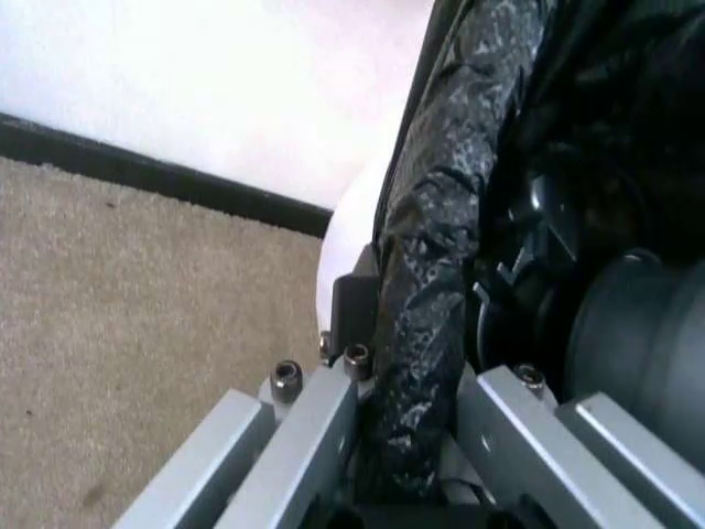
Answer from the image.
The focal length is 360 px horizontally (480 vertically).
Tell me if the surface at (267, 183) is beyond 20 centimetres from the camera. yes
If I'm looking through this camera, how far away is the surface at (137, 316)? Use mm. about 452 millimetres
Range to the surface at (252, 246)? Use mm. about 583 millimetres
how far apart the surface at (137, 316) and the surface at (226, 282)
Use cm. about 12.3 centimetres
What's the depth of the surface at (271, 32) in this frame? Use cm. about 40.6 centimetres
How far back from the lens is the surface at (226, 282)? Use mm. about 534 millimetres
